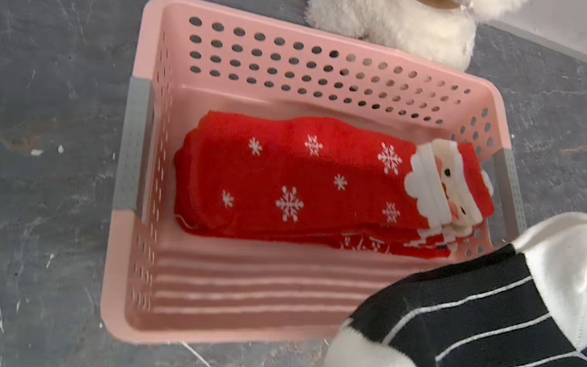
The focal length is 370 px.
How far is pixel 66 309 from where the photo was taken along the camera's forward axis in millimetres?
270

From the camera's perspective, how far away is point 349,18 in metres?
0.360

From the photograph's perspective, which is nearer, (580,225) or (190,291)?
(580,225)

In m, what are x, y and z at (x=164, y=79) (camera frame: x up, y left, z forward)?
(0.067, 0.088, 0.292)

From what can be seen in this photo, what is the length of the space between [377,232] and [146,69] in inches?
7.49

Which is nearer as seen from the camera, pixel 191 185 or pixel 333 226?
pixel 191 185

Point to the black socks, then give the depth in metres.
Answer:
[516,364], 0.136 metres

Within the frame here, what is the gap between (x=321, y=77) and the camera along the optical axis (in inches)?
13.22

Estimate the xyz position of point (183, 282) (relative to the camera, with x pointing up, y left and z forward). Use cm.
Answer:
(-7.0, 7.9, 28.7)

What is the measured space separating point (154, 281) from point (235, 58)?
17.3 centimetres

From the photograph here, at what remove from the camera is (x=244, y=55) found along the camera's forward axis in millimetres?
319

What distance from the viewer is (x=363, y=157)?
0.295m

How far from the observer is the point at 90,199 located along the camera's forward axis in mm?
301

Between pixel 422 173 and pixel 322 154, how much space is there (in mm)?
84

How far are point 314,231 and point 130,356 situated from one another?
0.150m

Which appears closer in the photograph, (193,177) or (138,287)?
(138,287)

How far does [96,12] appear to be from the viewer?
1.183ft

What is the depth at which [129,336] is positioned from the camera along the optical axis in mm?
195

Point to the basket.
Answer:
(228, 323)
